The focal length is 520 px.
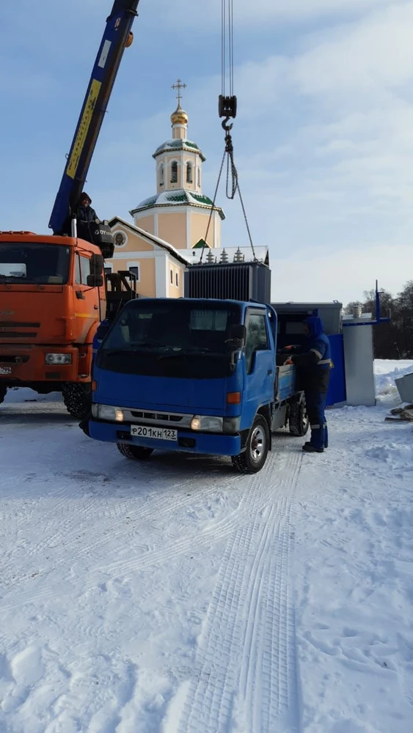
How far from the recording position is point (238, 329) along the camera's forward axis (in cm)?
509

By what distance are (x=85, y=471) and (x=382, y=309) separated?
47128 mm

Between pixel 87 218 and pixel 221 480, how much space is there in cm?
664

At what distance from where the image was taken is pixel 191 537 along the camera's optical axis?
13.1 ft

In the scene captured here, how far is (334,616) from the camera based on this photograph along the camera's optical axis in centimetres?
291

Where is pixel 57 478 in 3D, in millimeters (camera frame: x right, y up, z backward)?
(-1555, -1168, -5441)

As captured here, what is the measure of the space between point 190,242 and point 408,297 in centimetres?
2249

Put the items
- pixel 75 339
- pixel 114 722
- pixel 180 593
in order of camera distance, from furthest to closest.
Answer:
pixel 75 339, pixel 180 593, pixel 114 722

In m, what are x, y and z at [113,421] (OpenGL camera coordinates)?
(-0.97, -0.58, -5.41)

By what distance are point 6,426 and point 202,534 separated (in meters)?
5.26

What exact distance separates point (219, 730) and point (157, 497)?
2871 mm

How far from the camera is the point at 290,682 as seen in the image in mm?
2400

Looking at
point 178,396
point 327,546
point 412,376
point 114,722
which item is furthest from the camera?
point 412,376

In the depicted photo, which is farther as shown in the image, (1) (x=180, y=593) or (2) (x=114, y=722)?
(1) (x=180, y=593)

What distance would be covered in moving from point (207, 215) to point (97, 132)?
36307 mm

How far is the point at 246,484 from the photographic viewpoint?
17.7 ft

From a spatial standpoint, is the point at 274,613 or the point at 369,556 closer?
the point at 274,613

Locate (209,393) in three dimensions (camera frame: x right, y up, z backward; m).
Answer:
(0.03, -0.26, -5.03)

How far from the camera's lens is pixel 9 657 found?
2486 mm

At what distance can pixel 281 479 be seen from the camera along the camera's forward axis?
18.6ft

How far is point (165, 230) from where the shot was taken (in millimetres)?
44656

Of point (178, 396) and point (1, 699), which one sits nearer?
point (1, 699)

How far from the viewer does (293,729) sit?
83.3 inches
